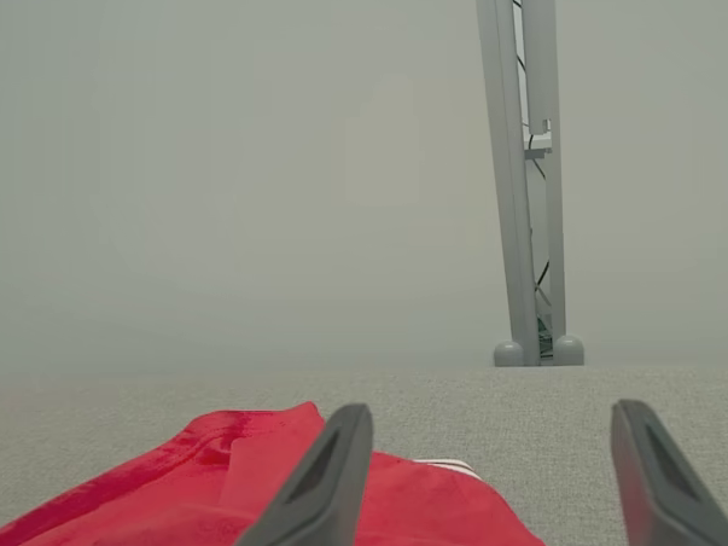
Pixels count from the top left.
**Question:** How far is pixel (x=370, y=317) from pixel (x=105, y=499) (millimeters)?
**Answer:** Roughly 478 millimetres.

**Question:** What's the z-distance of pixel (x=40, y=134) from the camera (millimeters)?
**Answer:** It's 825 millimetres away.

**Question:** Quick one: depth of pixel (x=333, y=356) (millimeters)?
**Answer:** Approximately 833 millimetres.

**Question:** Pixel (x=370, y=317) further away than pixel (x=129, y=405)?
**Answer:** yes

